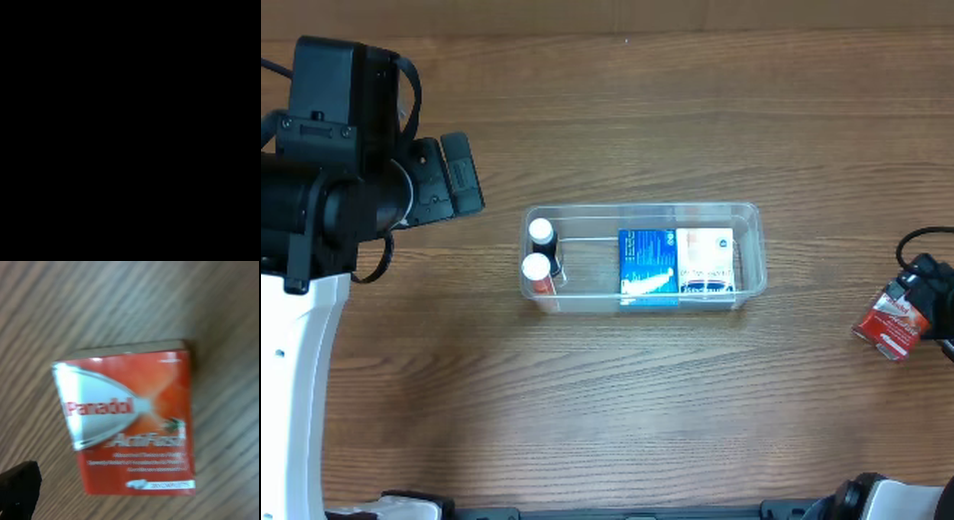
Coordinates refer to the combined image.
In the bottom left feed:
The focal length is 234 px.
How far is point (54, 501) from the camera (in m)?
0.194
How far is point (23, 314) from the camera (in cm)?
14.6
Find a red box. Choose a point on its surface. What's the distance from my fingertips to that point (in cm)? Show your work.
Where the fingertips would meet: pixel (147, 475), depth ≈ 9.5 cm
Red box: pixel (128, 426), depth ≈ 12.7 cm
Forward = object depth − fingertip depth = 12.7 − 9.5 = 3.2 cm
Right of the fingertips ≈ -1.0 cm
Down from the fingertips ≈ -1.5 cm
Distance = √(forward² + right² + down²) = √(3.2² + (-1.0)² + (-1.5)²) = 3.7 cm
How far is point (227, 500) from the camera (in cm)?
17.2
